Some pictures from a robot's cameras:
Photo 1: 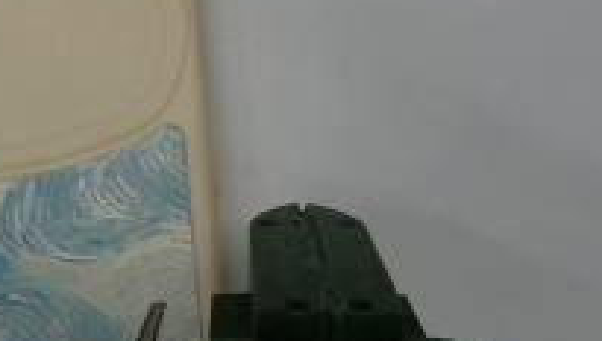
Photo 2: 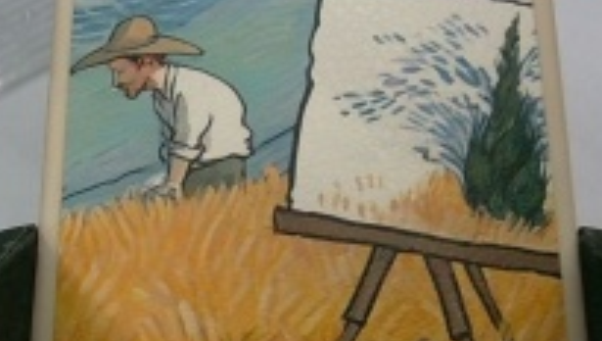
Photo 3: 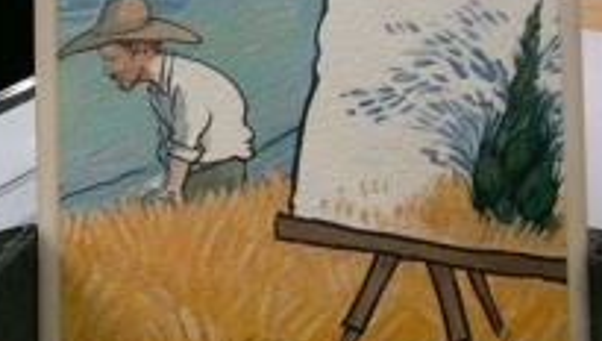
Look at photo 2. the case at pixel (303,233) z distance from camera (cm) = 8.2
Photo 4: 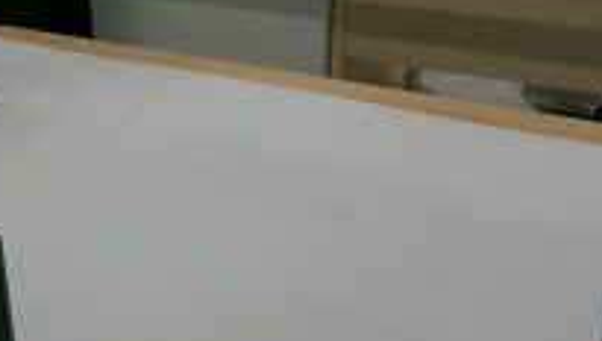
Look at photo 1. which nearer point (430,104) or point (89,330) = point (89,330)
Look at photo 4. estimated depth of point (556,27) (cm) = 139.2
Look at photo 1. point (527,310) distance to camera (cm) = 12.4
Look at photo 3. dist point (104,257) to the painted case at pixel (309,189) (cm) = 2.9
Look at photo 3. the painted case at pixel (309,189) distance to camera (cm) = 8.6
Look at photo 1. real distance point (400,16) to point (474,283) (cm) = 5.9
